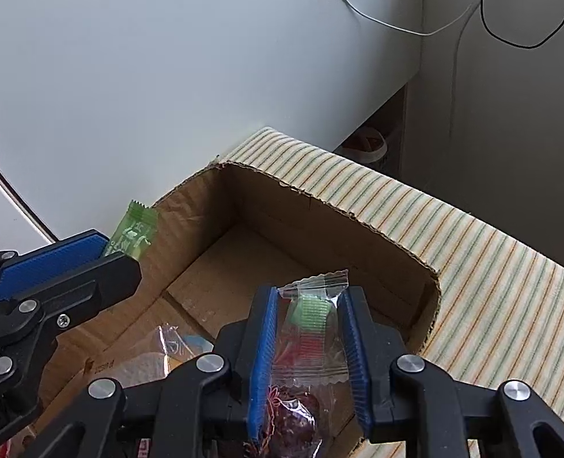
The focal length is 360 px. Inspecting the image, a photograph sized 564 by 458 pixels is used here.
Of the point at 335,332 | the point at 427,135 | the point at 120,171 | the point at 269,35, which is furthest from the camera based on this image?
the point at 427,135

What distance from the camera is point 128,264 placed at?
124 millimetres

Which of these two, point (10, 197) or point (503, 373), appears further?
point (10, 197)

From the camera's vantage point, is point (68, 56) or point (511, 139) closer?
point (68, 56)

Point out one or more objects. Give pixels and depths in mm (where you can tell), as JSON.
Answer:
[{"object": "clear snack packet", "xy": [297, 396]}, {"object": "cardboard box", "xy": [362, 240], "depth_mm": 187}]

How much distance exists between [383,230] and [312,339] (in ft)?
0.504

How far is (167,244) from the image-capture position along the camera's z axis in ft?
0.774

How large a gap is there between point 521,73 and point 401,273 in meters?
0.487

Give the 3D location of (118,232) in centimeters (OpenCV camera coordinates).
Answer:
(-7.2, 0.2, 14.5)

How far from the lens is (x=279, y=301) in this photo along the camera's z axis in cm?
12.4

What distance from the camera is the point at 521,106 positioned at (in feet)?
1.541

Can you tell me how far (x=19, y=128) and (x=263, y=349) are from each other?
8.50 inches

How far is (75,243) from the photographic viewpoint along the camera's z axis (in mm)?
135

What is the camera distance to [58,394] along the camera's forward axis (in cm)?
20.1

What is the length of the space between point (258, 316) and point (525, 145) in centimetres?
62.1

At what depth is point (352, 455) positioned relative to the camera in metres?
0.117

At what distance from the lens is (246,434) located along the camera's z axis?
0.069 metres

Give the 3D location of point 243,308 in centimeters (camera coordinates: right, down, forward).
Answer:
(-2.6, 5.3, 23.0)
